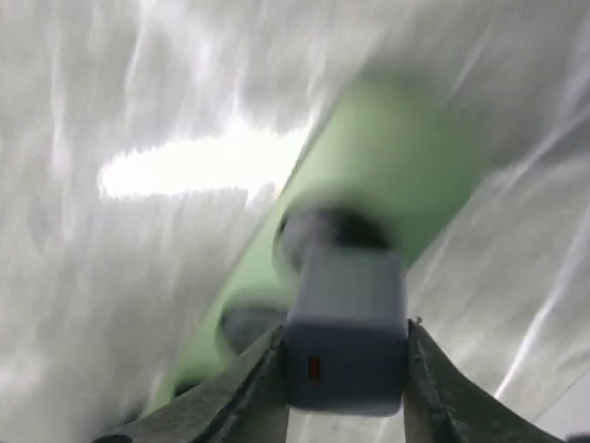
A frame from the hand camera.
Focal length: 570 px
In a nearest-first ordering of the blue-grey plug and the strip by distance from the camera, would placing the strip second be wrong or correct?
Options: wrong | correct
correct

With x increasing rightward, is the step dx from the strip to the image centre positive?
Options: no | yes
no

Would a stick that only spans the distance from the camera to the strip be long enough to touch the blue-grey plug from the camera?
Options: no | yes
yes

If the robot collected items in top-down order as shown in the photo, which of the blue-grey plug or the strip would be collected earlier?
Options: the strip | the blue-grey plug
the strip

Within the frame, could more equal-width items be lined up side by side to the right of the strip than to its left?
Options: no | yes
no

